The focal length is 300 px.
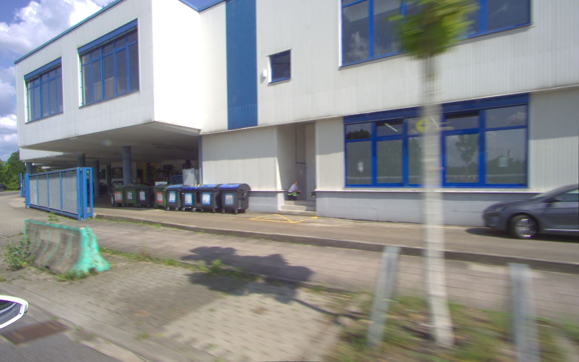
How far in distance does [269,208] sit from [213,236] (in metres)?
7.07

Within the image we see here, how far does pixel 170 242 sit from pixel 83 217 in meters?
7.41

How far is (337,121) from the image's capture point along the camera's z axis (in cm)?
1265

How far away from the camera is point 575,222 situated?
720 centimetres

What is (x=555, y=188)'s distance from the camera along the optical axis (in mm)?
9026

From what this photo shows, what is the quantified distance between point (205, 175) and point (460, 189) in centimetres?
1268

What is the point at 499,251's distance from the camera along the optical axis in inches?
254

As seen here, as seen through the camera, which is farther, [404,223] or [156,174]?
[156,174]

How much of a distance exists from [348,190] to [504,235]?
5532 millimetres

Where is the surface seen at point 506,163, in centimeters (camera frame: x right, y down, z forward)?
(712, -73, 973)

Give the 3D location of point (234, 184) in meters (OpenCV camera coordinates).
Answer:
(-2.77, -0.10, 14.70)

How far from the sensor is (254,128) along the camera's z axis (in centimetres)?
1499

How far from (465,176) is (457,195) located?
0.72 meters

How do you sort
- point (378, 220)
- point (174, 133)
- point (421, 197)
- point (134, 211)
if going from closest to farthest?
point (421, 197)
point (378, 220)
point (134, 211)
point (174, 133)

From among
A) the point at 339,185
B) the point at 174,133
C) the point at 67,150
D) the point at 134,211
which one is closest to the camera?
the point at 339,185

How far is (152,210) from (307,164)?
910 centimetres

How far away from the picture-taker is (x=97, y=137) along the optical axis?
63.5ft

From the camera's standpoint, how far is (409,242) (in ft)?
24.2

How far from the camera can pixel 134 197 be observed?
18928mm

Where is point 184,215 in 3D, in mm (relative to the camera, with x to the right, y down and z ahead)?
(-4935, 1324, 13908)

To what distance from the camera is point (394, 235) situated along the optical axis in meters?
8.43

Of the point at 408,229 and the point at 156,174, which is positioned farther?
the point at 156,174

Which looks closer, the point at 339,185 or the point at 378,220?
the point at 378,220
